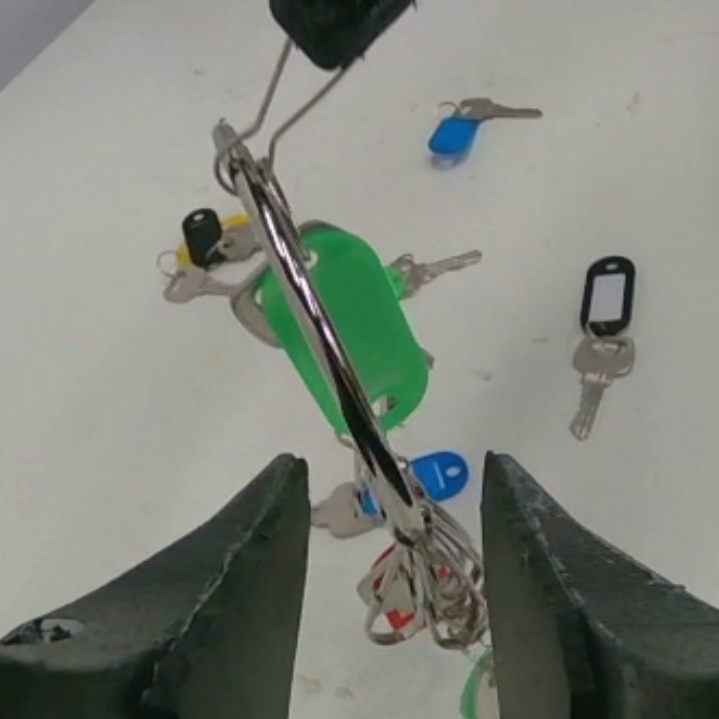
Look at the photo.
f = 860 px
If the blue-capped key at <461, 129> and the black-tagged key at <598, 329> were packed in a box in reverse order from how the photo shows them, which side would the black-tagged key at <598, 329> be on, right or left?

left

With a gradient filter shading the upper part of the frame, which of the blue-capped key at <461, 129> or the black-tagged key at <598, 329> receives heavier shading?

the blue-capped key

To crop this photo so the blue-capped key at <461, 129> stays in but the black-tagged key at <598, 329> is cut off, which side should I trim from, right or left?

right

